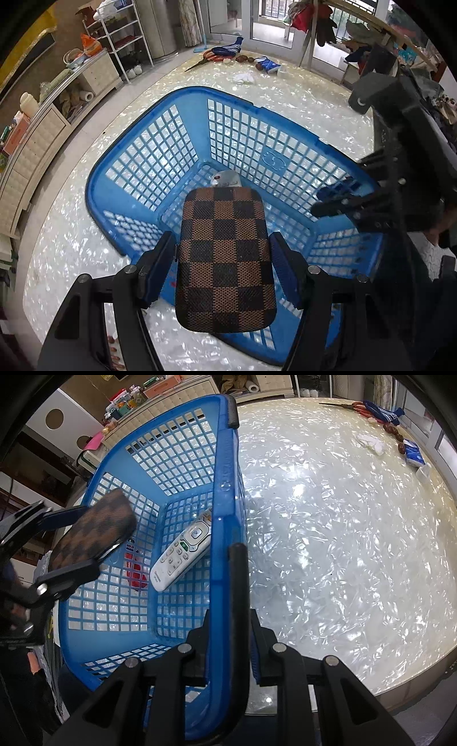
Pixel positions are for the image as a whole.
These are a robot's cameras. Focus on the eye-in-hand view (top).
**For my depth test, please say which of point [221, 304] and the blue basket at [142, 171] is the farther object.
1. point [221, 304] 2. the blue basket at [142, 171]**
2

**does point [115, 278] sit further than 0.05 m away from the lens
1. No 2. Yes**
2

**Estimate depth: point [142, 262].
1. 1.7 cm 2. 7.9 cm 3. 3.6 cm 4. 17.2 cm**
2

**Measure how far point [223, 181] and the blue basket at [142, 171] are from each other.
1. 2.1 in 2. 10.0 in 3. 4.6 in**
3

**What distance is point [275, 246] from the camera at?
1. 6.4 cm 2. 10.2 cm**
2

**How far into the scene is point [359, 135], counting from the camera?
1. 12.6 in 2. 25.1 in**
1

